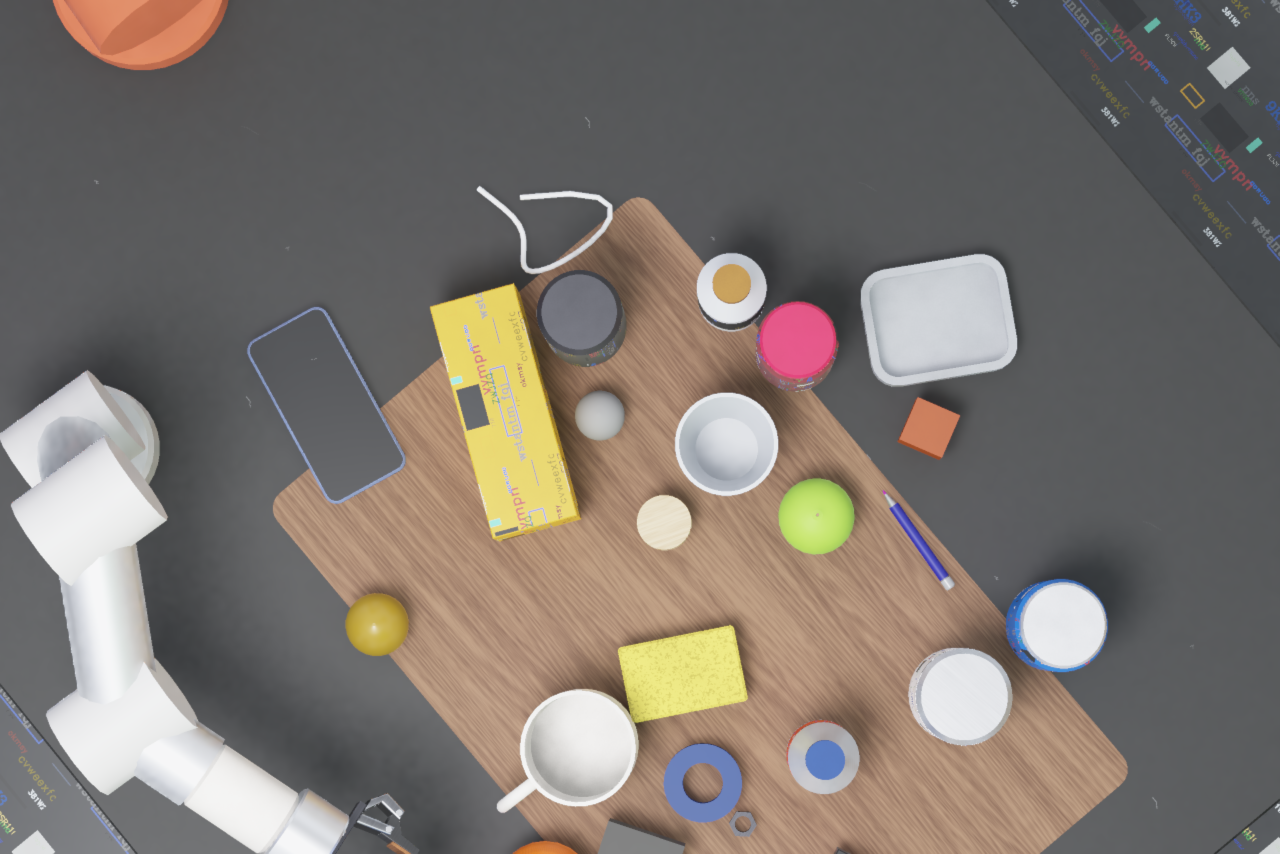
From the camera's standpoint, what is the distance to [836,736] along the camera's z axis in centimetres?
260.7

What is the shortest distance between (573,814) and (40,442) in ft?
1.693

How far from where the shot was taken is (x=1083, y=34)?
340.2cm

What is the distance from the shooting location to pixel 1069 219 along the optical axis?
2737mm

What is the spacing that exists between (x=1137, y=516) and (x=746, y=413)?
325mm

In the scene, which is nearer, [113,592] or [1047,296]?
[113,592]

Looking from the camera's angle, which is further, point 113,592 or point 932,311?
point 932,311

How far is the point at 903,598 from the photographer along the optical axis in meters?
2.721

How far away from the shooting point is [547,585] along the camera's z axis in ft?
8.953

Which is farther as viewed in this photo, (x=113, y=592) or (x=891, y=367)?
(x=891, y=367)

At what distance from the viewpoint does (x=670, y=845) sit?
2672 mm

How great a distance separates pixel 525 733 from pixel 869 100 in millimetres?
581

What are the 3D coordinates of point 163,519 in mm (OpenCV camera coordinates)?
(-345, 67, 2467)

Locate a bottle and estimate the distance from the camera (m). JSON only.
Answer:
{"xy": [822, 756], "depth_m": 2.580}

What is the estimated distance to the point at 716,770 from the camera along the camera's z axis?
8.912ft

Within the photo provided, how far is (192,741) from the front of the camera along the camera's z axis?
2.501 m

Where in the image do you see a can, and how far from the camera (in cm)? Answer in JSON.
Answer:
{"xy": [582, 318], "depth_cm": 261.9}

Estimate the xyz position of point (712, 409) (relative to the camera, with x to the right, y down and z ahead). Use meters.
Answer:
(0.057, -0.014, 2.691)

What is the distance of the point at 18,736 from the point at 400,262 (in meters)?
0.883
